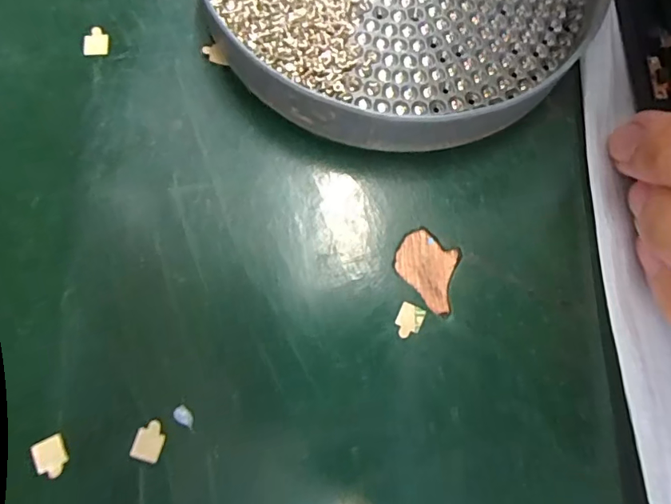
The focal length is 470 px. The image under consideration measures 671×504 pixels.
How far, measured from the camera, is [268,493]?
4.40 inches

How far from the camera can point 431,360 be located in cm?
11.8

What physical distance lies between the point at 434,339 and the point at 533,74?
0.079 meters

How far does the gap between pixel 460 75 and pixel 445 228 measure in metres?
0.042

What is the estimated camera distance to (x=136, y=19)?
0.138 m

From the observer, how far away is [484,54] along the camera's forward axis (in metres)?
0.132

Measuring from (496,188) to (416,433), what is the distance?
0.221ft

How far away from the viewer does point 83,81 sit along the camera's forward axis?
0.429ft

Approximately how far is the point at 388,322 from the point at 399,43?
0.076 m

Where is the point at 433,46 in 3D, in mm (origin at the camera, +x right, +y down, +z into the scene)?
(27, -57, 132)

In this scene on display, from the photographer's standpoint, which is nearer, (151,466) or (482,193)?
(151,466)

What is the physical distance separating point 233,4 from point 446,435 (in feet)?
0.404

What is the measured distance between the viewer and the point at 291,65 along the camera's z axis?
0.125 meters

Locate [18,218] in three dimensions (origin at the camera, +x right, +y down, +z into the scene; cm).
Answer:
(-7.9, -0.8, 11.8)

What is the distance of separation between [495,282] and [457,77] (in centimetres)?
5.7

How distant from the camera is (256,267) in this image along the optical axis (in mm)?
121

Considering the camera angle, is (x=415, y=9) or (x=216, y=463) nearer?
(x=216, y=463)

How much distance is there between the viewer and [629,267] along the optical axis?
0.122 meters

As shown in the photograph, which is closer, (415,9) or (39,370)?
(39,370)

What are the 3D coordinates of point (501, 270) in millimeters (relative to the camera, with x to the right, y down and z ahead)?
(43, 5, 124)

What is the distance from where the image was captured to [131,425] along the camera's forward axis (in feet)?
0.361
